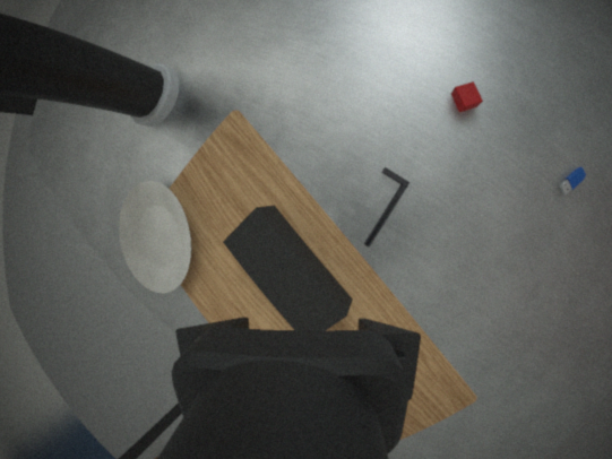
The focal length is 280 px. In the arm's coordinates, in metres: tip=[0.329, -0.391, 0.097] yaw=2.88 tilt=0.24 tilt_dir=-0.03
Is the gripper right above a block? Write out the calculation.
Block: pixel (287, 270)
Going straight down, the gripper lands at: (339, 269)
Offset right in the picture: about -0.040 m
Offset up in the picture: about 0.009 m
Picture right, in the arm's axes = (cos(yaw), sin(yaw)) = (cos(2.88), sin(2.88)) = (-0.966, 0.259)
Picture up, in the arm's axes = (-sin(yaw), cos(yaw)) = (-0.259, -0.966)
Move = offset right * picture right + offset up * picture up = -0.040 * (-0.966, 0.259) + 0.009 * (-0.259, -0.966) = (0.036, -0.019) m
Target = tip + move = (0.329, -0.391) + (0.036, -0.019) = (0.365, -0.410) m
Distance to move = sqrt(0.036^2 + (-0.019)^2) = 0.041 m
Lined up (within 0.02 m)? 0.041 >= 0.02, so no
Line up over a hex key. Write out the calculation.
Hex key: pixel (390, 205)
Going straight down, the gripper lands at: (339, 269)
Offset right in the picture: about 0.051 m
Offset up in the picture: about 0.068 m
Picture right, in the arm's axes = (cos(yaw), sin(yaw)) = (cos(2.88), sin(2.88)) = (-0.966, 0.259)
Picture up, in the arm's axes = (-sin(yaw), cos(yaw)) = (-0.259, -0.966)
Move = offset right * picture right + offset up * picture up = 0.051 * (-0.966, 0.259) + 0.068 * (-0.259, -0.966) = (-0.067, -0.052) m
Target = tip + move = (0.329, -0.391) + (-0.067, -0.052) = (0.262, -0.443) m
Distance to move = sqrt((-0.067)^2 + (-0.052)^2) = 0.085 m
Lined up before moving (within 0.02 m)? 0.085 >= 0.02, so no
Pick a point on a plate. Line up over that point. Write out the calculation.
Plate: pixel (155, 236)
Going straight down, the gripper lands at: (339, 269)
Offset right in the picture: about -0.253 m
Offset up in the picture: about 0.028 m
Picture right, in the arm's axes = (cos(yaw), sin(yaw)) = (cos(2.88), sin(2.88)) = (-0.966, 0.259)
Picture up, in the arm's axes = (-sin(yaw), cos(yaw)) = (-0.259, -0.966)
Move = offset right * picture right + offset up * picture up = -0.253 * (-0.966, 0.259) + 0.028 * (-0.259, -0.966) = (0.237, -0.093) m
Target = tip + move = (0.329, -0.391) + (0.237, -0.093) = (0.566, -0.484) m
Distance to move = sqrt(0.237^2 + (-0.093)^2) = 0.255 m
Lined up before moving (within 0.02 m)? 0.255 >= 0.02, so no
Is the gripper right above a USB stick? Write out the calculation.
USB stick: pixel (572, 180)
Going straight down, the gripper lands at: (339, 269)
Offset right in the picture: about 0.258 m
Offset up in the picture: about 0.101 m
Picture right, in the arm's axes = (cos(yaw), sin(yaw)) = (cos(2.88), sin(2.88)) = (-0.966, 0.259)
Picture up, in the arm's axes = (-sin(yaw), cos(yaw)) = (-0.259, -0.966)
Move = offset right * picture right + offset up * picture up = 0.258 * (-0.966, 0.259) + 0.101 * (-0.259, -0.966) = (-0.275, -0.031) m
Target = tip + move = (0.329, -0.391) + (-0.275, -0.031) = (0.054, -0.422) m
Distance to move = sqrt((-0.275)^2 + (-0.031)^2) = 0.277 m
Lined up (within 0.02 m)? 0.277 >= 0.02, so no
